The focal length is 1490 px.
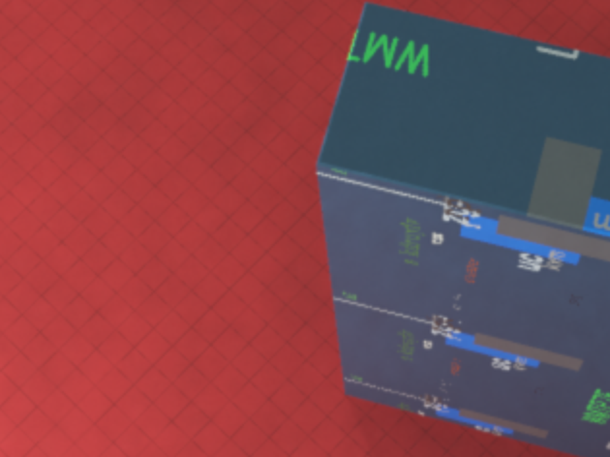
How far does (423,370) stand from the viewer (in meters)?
0.65

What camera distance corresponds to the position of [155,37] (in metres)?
0.81

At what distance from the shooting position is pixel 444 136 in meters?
0.45

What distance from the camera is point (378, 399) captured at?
2.377 feet

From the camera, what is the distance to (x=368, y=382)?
69.6 cm

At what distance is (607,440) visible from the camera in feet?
2.20

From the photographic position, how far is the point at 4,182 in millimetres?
783

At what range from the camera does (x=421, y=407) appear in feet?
2.34
